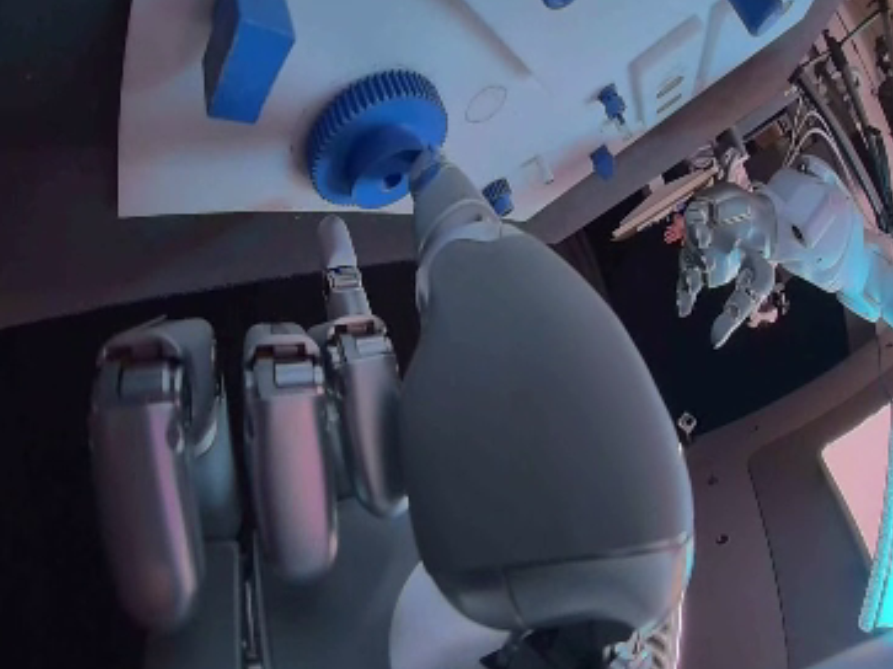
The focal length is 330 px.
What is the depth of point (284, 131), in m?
0.111
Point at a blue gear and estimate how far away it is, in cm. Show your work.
Position in the image: (362, 146)
Opposite edges: (331, 199), (419, 74)
Size in pixels = √((419 − 331)² + (199 − 74)²) = 153 px
Actual size ≈ 5.4 cm
Depth = focal length × actual size / size in pixels = 330 × 5.4 / 153 = 11.6 cm
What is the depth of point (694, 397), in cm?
215.9
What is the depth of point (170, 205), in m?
0.110
